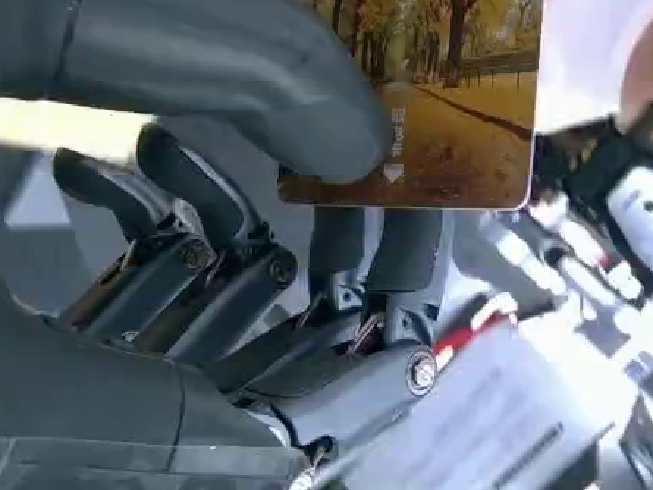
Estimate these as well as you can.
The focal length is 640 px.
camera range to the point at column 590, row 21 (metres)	0.68
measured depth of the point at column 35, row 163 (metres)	1.60
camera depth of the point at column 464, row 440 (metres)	7.10
